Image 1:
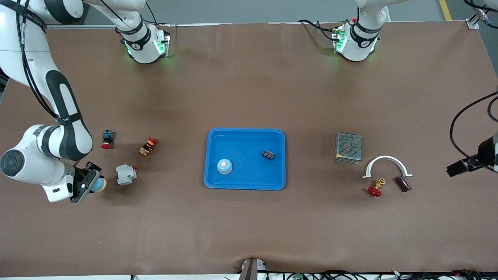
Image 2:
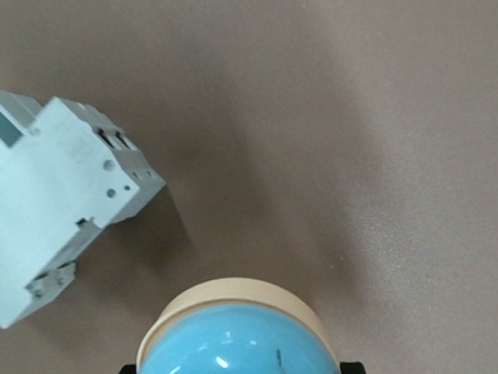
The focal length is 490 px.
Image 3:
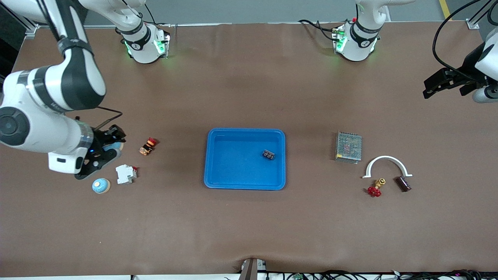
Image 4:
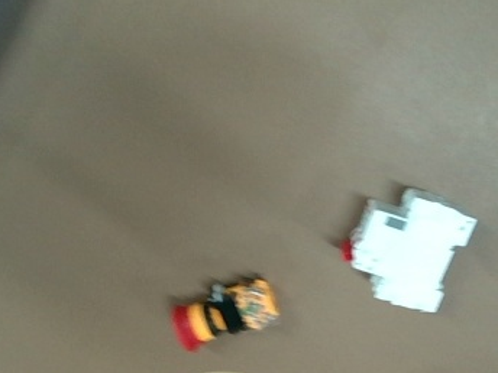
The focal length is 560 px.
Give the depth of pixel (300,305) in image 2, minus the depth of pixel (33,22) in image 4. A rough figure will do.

-27cm

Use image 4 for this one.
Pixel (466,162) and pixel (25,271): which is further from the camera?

pixel (25,271)

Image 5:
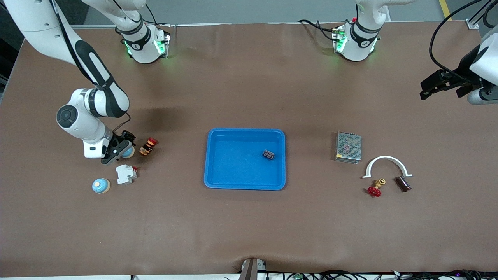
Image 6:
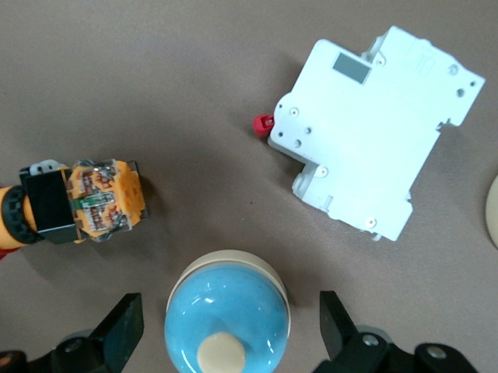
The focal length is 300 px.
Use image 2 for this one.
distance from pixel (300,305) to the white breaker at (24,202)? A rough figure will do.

10cm

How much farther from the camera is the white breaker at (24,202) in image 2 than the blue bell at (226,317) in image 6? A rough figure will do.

4cm

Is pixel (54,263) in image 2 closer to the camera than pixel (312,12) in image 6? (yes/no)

no

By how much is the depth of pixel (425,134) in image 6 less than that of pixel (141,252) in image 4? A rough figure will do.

32cm

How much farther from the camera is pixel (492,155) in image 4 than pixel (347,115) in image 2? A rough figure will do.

20cm

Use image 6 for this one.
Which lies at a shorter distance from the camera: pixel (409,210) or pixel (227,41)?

pixel (409,210)

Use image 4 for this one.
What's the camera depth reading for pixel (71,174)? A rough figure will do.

43cm

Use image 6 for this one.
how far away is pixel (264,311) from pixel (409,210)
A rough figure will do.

7cm

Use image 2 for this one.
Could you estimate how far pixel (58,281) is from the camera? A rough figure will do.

19cm

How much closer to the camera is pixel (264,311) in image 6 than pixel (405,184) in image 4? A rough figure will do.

27cm

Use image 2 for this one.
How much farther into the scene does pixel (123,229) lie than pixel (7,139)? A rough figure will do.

3cm

